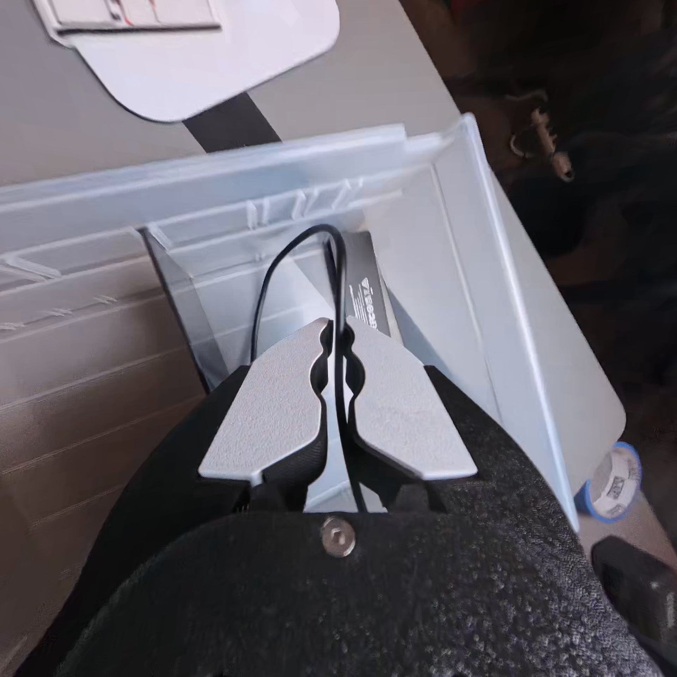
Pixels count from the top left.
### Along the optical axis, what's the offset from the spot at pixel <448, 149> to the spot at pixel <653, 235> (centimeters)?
111.9 centimetres

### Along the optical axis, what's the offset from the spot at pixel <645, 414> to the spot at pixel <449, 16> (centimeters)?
-43.0 centimetres

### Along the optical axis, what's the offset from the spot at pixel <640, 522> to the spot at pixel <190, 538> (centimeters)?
-32.5 centimetres

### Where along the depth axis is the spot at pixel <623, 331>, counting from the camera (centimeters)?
143.2 centimetres

